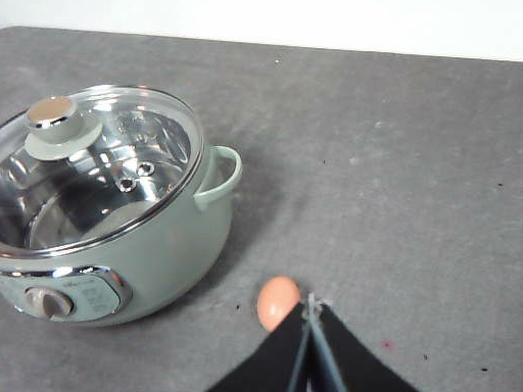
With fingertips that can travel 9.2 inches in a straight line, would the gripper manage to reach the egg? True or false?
False.
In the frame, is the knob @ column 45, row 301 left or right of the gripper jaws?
Left.
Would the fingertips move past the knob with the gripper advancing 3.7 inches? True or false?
False.
